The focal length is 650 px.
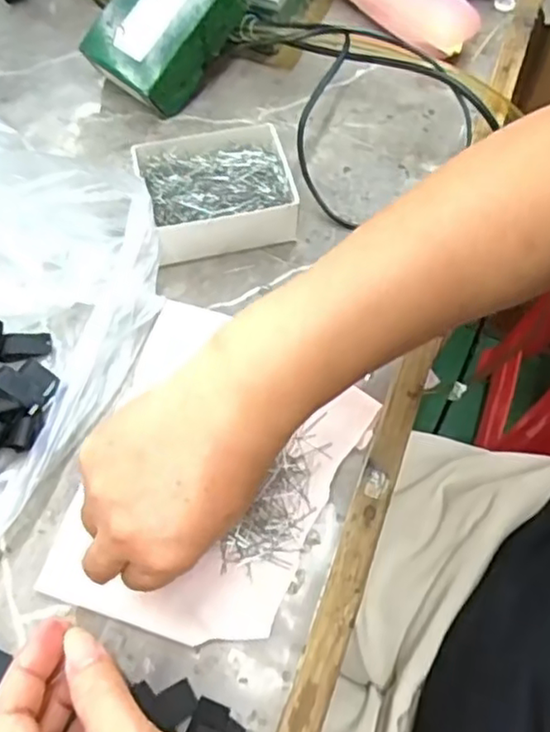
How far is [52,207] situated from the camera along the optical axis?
424 millimetres

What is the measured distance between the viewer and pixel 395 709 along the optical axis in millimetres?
363

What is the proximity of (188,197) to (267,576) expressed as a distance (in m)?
0.237

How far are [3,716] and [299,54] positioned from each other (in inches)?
19.46

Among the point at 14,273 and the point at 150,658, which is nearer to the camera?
the point at 150,658

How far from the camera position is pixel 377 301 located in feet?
0.891

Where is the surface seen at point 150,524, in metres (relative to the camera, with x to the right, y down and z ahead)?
(-0.051, 0.064, 0.265)

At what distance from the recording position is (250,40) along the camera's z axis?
514 mm

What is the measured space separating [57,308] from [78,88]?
222 mm

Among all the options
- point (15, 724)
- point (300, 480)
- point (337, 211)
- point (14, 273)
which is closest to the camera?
point (15, 724)

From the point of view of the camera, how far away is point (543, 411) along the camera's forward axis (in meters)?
0.727

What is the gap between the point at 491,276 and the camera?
0.282m

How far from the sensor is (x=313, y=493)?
36.7 centimetres

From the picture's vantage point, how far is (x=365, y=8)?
1.804 ft

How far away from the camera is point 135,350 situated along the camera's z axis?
1.341 ft

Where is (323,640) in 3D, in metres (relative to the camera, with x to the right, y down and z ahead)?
(0.023, 0.130, 0.309)

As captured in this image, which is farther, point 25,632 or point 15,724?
point 25,632

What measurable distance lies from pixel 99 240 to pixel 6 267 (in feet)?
0.201

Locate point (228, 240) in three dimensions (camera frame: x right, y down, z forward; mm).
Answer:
(-31, -84, 431)

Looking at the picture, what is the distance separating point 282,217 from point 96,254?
0.122m

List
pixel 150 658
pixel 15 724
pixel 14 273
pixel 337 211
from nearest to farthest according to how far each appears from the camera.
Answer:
1. pixel 15 724
2. pixel 150 658
3. pixel 14 273
4. pixel 337 211

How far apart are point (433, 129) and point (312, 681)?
0.402m

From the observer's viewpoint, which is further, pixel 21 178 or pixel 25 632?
pixel 21 178
